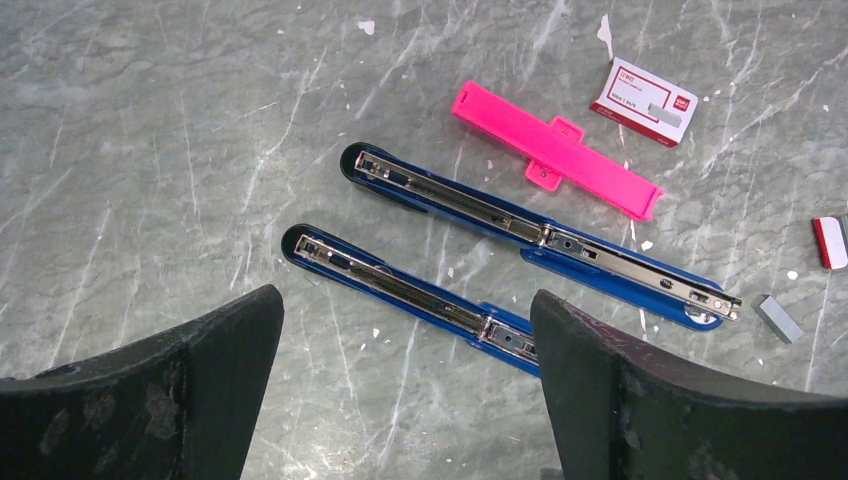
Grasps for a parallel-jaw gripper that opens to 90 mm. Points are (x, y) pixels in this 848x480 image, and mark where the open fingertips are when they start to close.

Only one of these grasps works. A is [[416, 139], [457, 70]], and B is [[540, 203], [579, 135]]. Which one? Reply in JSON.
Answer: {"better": "B", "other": "slips"}

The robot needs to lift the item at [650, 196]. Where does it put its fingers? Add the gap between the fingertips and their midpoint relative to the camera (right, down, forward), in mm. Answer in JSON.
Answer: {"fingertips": [[530, 199], [566, 128]], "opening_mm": 59, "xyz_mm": [90, -57, 309]}

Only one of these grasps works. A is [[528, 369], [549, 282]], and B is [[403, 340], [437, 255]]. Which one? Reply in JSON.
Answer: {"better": "B", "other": "slips"}

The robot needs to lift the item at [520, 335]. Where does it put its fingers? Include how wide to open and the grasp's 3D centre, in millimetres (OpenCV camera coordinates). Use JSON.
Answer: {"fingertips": [[398, 324], [427, 263]], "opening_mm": 46, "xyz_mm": [-7, 35, 298]}

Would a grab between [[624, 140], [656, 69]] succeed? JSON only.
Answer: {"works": true}

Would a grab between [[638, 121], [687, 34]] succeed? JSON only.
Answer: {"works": false, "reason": "finger_hits_object"}

